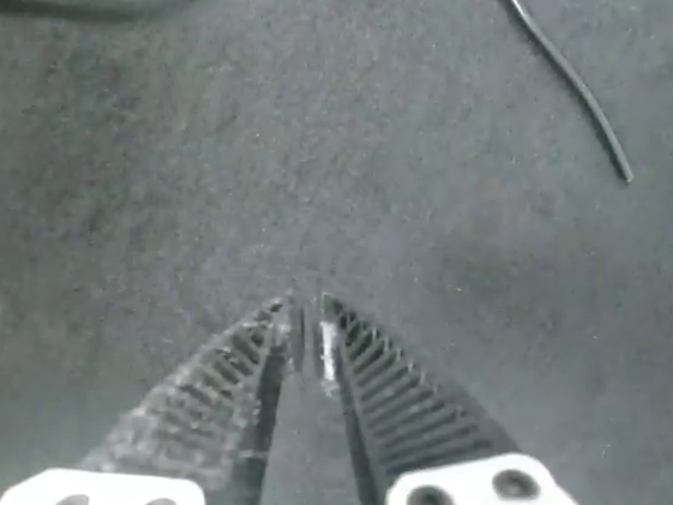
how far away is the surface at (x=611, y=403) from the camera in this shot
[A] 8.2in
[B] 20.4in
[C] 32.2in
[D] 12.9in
[A] 8.2in

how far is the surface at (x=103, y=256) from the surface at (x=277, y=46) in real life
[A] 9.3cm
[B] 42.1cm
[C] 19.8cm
[A] 9.3cm

